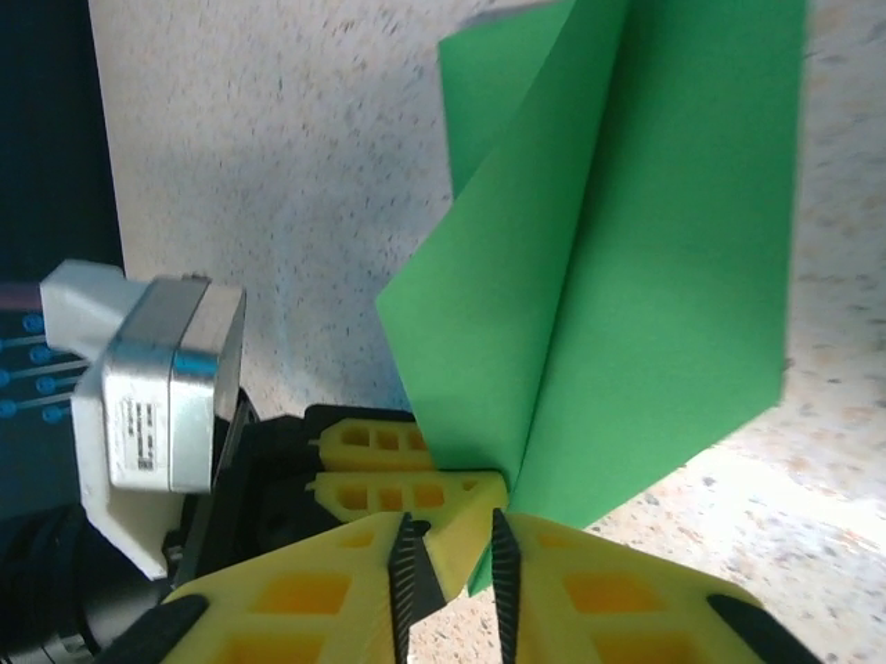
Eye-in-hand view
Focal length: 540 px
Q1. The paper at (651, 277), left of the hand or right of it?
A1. right

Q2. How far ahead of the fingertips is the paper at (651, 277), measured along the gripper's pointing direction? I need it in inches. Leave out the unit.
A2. 2.4

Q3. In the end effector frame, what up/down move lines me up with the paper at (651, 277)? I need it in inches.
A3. up by 1.0

